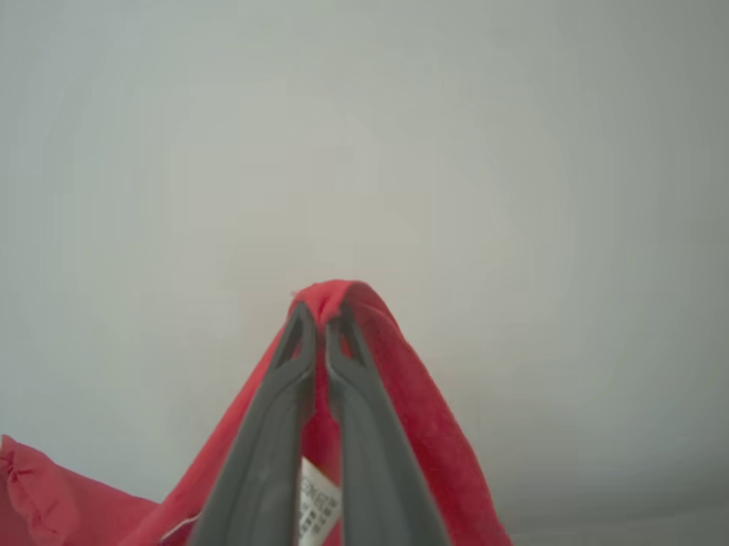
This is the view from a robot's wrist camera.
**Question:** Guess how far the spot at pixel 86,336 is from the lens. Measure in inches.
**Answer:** I'd say 21.3 inches.

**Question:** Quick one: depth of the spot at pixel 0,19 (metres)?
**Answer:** Roughly 0.433 metres.

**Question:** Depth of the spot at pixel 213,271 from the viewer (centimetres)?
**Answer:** Estimated at 46.4 centimetres.

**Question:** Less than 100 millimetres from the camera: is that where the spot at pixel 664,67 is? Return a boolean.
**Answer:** False

